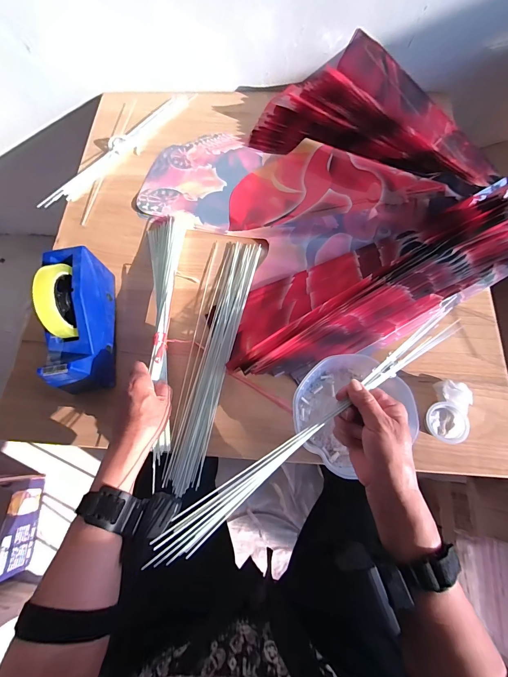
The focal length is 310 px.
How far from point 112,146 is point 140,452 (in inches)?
24.39

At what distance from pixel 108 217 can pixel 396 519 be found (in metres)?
0.655

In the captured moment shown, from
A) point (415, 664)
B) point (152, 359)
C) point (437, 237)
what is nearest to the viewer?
point (415, 664)

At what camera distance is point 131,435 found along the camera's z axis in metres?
0.351

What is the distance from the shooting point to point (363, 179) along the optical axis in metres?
0.549

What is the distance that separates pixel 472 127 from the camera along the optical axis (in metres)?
0.683

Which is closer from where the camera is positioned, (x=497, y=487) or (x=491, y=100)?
(x=497, y=487)

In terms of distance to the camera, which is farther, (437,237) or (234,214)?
(234,214)

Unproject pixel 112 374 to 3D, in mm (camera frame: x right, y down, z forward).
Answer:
(-220, 56, 484)

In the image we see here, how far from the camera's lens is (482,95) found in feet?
2.135

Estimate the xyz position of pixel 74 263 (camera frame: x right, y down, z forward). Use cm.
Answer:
(-25.8, -10.8, 44.6)

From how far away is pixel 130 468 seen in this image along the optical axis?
33.7cm

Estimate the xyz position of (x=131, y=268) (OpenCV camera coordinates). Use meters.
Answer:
(-0.218, -0.125, 0.555)

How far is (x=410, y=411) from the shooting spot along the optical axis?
1.378 ft

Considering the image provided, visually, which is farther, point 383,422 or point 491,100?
point 491,100

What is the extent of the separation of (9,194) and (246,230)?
1.016m

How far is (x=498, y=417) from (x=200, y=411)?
435 millimetres

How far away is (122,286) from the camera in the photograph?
21.41 inches

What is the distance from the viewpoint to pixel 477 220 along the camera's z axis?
1.652ft

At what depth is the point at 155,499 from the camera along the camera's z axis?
335mm

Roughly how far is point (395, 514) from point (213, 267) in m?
0.440

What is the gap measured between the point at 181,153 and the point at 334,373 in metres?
0.542

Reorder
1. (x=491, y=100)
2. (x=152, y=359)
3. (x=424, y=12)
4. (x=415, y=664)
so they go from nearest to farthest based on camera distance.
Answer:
1. (x=415, y=664)
2. (x=152, y=359)
3. (x=424, y=12)
4. (x=491, y=100)
